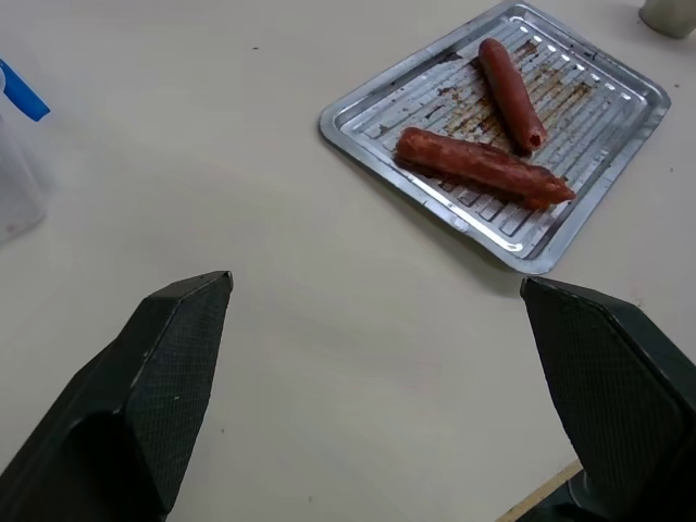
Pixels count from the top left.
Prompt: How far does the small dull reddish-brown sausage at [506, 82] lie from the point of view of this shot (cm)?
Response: about 25 cm

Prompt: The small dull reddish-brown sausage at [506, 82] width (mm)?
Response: about 18 mm

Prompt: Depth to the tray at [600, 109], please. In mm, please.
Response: about 268 mm

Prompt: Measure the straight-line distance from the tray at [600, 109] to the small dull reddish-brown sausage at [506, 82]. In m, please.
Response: about 0.07 m

